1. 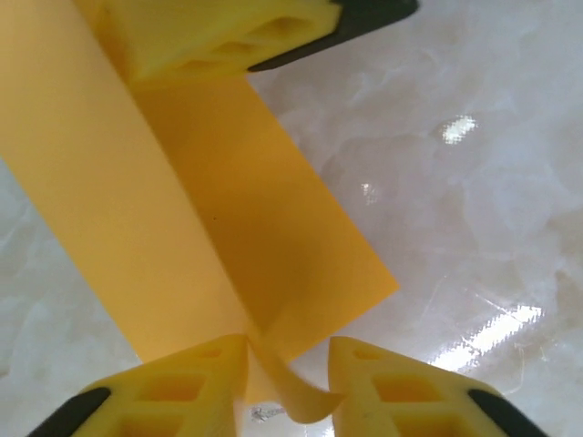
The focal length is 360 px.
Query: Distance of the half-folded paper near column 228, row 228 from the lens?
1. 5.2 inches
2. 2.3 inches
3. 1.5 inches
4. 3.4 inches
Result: 1
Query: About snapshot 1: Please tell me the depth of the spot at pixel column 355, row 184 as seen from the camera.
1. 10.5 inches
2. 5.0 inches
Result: 2
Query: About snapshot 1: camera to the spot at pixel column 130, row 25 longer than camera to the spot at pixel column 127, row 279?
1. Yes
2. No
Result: 2
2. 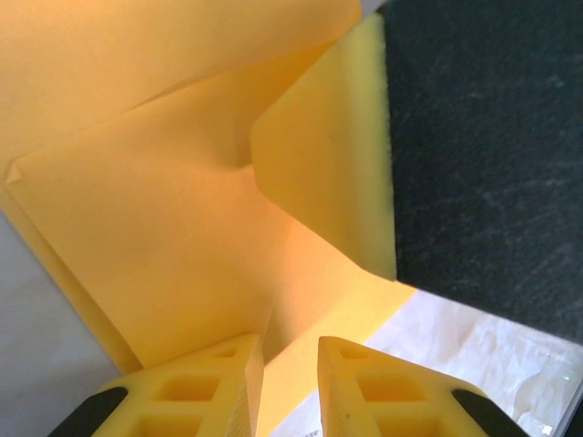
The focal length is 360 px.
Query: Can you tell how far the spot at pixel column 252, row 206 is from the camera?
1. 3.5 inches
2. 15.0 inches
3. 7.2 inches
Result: 1
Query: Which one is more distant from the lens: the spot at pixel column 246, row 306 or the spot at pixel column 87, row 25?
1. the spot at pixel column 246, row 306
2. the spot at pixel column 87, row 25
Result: 1
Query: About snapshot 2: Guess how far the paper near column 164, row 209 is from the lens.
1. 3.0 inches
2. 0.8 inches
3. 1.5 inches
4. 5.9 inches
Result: 1
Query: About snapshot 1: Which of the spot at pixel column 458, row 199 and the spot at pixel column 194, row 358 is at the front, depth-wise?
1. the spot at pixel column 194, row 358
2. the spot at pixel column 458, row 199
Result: 1
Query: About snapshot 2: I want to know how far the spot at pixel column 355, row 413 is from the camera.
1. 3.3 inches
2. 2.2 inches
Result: 2
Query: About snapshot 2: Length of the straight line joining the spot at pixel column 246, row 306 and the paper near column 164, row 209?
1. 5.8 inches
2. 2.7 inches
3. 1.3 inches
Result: 3
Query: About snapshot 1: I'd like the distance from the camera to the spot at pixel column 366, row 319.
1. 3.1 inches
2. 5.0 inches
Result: 2
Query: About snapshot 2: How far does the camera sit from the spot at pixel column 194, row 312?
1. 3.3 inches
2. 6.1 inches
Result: 1
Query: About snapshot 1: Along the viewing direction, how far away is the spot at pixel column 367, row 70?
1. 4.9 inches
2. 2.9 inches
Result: 1
